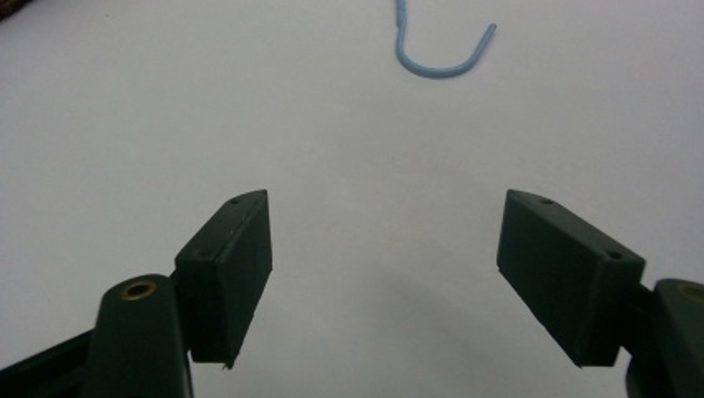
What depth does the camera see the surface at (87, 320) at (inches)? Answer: Roughly 6.2in from the viewpoint.
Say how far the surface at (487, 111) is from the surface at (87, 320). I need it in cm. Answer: Looks like 21.5cm.
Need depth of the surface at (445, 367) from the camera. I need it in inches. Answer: Depth: 5.4in.
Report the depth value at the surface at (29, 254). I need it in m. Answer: Somewhere near 0.175m.
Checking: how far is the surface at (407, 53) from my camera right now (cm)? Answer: Roughly 21.4cm from the viewpoint.
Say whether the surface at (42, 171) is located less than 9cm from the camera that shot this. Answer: no
